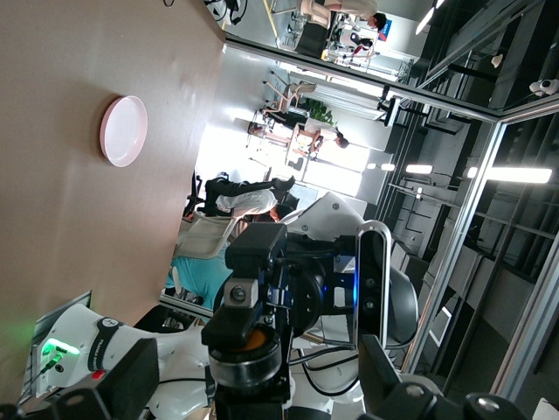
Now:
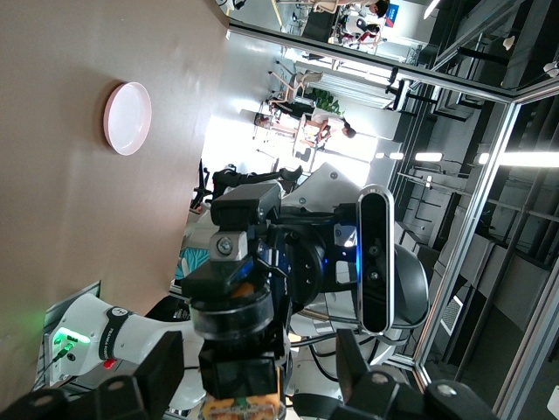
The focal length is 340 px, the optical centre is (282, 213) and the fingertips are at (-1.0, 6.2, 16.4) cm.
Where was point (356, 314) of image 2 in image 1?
[351, 337]
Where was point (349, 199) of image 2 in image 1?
[349, 230]
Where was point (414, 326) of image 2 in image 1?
[403, 346]
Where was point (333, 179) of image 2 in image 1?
[334, 210]
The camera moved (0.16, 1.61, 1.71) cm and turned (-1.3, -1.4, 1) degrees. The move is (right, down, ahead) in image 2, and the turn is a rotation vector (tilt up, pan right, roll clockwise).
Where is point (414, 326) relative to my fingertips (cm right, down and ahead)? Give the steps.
In image 1: (403, 346)
Lens distortion: small
Without the rotation = (403, 346) rotated by (1.3, 1.4, -1) degrees = (414, 336)
Parallax in y = 336 − 326 = 10 px
Pixels from centre = 336 − 213 = 123 px
Depth = (focal length × move down − pixels from centre × move ahead) / parallax = (340 × 1.61 − 123 × 1.71) / 10 = (547.4 − 210.33) / 10 = 337.07 / 10 = 33.7 cm
Right of the camera ≈ 13.2 cm
Down from the camera ≈ 11.3 cm
From the fingertips = (right, down, depth) − fingertips = (13.2, 11.3, 33.7) − (-1.0, 6.2, 16.4) = (14.2, 5.1, 17.3) cm
Between the fingers? no
